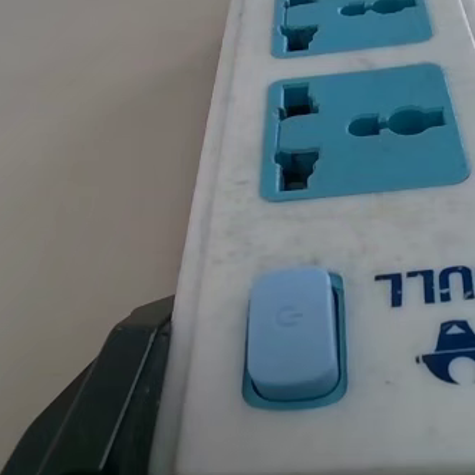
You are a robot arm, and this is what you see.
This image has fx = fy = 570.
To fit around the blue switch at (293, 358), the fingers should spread 1.1 cm.
